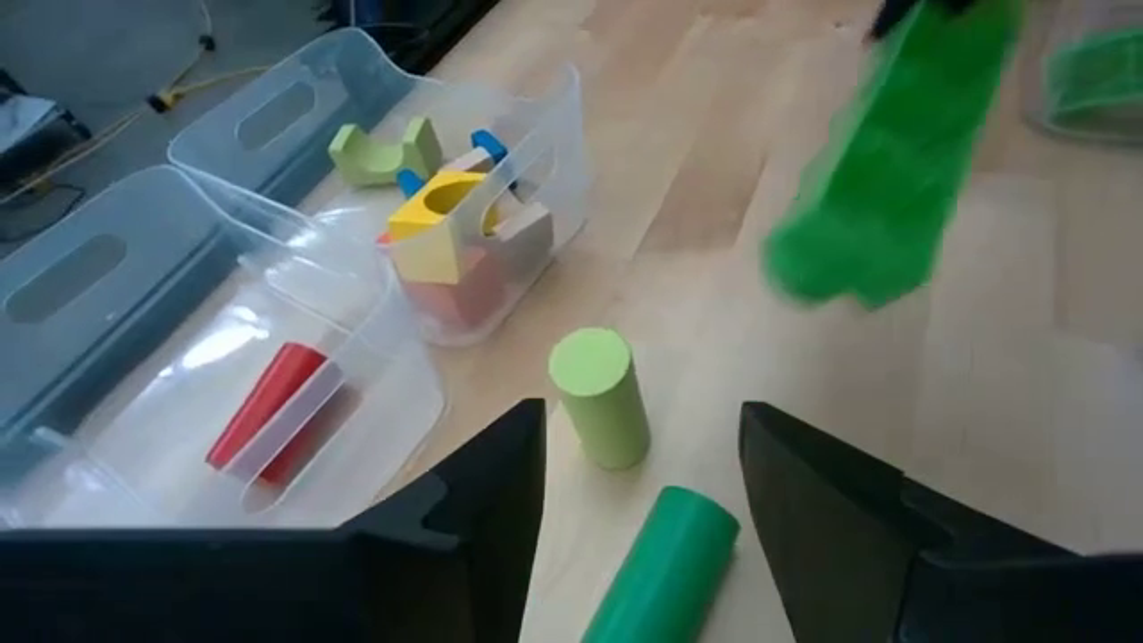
gripper aperture needed for the lime cylinder at (597, 397)? In inches, please. Just the number. 1.0
Estimate depth: the lime cylinder at (597, 397). In inches, please. Just the number. 7.6
So how far away from us is the green cylinder at (663, 563) in this picture? In inches, please. Just the number. 7.3
